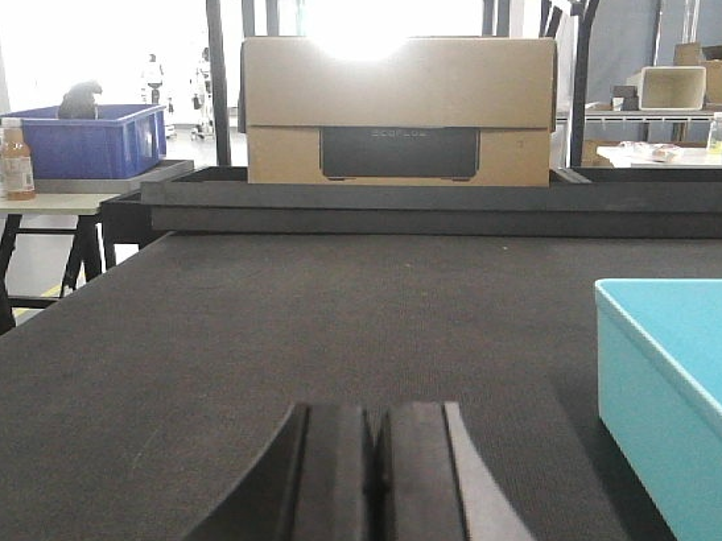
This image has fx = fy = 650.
[INFO] the cardboard box at (x=396, y=111) camera distance: 97.3cm
[INFO] dark blue bin position in the image: (x=81, y=141)
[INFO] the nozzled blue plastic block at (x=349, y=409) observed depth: not in frame
